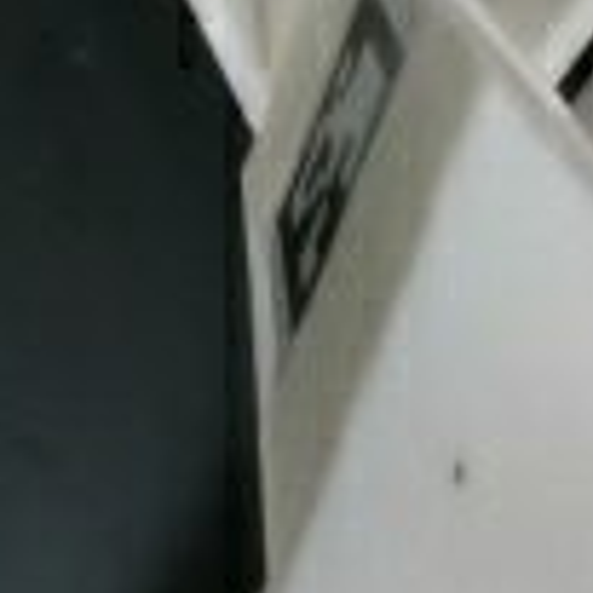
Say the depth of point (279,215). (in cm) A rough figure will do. around 11 centimeters
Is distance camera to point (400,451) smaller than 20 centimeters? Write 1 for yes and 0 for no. 1
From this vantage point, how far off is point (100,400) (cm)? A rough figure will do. around 18 centimeters
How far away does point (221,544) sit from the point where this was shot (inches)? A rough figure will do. around 7 inches
